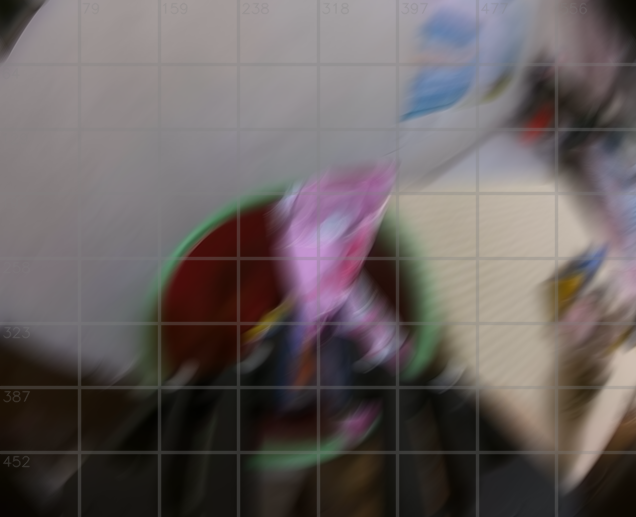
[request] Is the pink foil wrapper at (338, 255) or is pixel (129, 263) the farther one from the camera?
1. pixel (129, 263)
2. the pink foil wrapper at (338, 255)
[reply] 1
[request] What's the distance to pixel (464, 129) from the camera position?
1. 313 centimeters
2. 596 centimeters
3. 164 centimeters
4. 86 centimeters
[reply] 4
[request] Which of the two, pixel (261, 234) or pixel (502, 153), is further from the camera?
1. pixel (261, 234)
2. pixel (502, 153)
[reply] 2
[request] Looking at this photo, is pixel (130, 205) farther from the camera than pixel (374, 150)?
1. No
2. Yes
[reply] 1
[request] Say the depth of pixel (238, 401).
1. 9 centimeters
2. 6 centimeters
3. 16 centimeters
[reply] 2
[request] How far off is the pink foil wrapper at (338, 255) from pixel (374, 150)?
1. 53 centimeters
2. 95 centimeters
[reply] 1
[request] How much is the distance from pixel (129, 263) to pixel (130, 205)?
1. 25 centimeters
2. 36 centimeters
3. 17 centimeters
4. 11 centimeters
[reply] 4
